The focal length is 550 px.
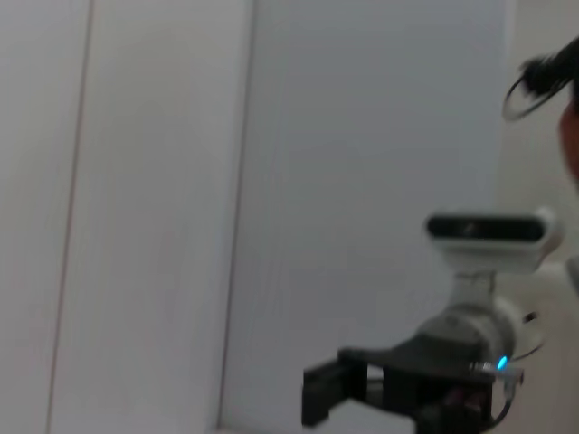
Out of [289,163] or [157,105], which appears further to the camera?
[289,163]

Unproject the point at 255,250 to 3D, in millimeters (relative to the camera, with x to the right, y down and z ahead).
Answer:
(-42, 47, 828)

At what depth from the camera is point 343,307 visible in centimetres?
79.3

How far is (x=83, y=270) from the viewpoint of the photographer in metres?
0.525

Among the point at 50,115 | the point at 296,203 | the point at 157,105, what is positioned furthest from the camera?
the point at 296,203

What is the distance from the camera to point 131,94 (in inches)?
22.66

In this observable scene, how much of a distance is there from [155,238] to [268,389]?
13.03 inches

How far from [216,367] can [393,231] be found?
1.073ft

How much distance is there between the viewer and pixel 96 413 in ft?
1.857

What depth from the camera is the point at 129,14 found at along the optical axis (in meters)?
0.566

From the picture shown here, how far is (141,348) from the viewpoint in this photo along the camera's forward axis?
2.061ft

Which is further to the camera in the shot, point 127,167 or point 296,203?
point 296,203

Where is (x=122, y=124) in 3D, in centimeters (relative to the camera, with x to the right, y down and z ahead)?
(-16.4, -9.7, 56.5)

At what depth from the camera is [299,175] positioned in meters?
0.809

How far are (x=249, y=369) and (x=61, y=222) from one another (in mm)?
436

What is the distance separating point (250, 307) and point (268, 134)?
26.3cm

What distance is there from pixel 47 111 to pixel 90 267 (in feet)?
0.496

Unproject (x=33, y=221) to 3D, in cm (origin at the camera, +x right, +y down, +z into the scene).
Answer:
(-20.9, 0.2, 46.4)

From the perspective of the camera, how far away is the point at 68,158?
1.634ft

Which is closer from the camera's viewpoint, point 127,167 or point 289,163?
point 127,167

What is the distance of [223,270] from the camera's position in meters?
0.802

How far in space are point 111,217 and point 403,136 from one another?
1.357 feet

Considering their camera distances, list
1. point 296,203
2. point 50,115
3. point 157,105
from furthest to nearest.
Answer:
1. point 296,203
2. point 157,105
3. point 50,115
